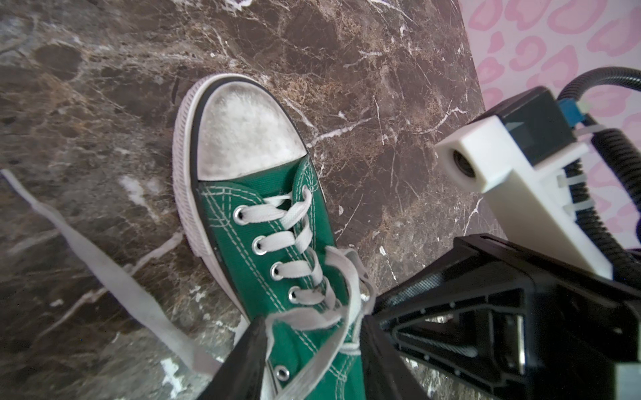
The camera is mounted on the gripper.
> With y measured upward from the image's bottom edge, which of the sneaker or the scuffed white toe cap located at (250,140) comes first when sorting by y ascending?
the sneaker
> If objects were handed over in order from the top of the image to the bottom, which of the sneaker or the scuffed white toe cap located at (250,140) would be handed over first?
the scuffed white toe cap
